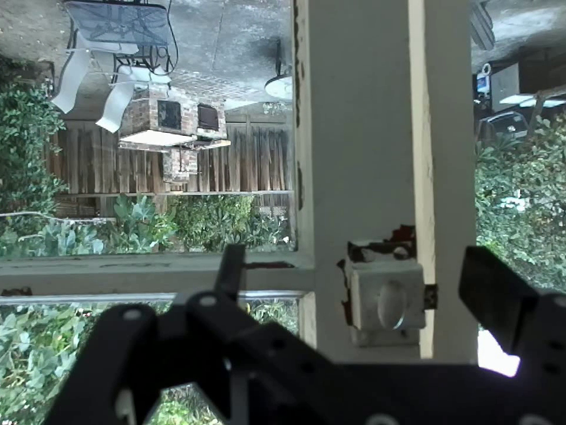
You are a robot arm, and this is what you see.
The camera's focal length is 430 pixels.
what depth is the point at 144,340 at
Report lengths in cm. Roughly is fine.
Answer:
10
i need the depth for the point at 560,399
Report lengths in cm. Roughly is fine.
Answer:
7
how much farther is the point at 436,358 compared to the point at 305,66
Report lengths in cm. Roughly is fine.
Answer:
10
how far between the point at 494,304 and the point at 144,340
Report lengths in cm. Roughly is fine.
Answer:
11
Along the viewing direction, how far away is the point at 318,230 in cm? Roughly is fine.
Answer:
20
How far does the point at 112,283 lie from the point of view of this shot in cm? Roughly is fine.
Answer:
20
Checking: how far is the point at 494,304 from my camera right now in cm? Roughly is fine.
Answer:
14
